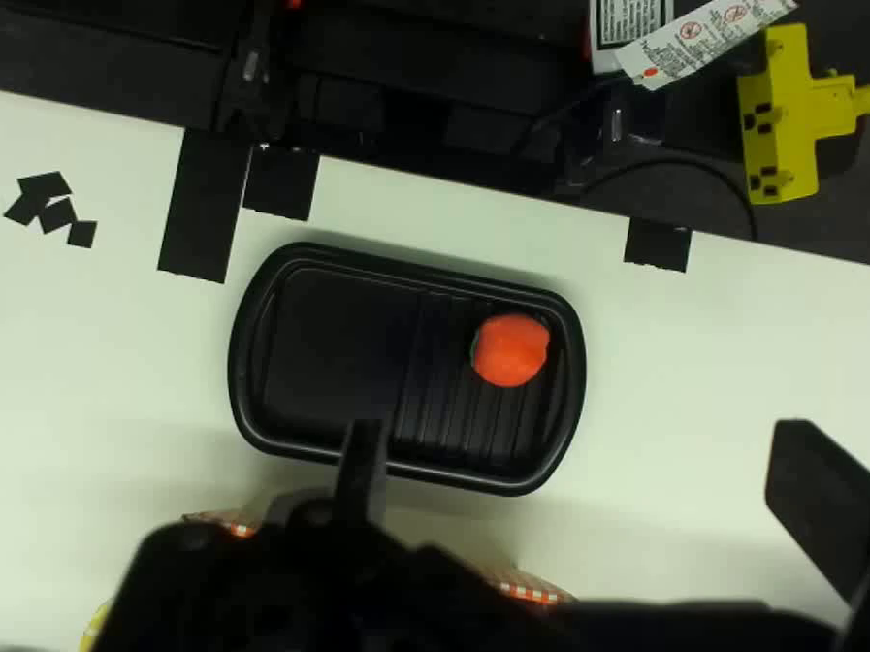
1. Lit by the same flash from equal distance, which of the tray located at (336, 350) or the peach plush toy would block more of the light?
the tray
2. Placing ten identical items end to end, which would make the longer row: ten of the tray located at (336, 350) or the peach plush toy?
the tray
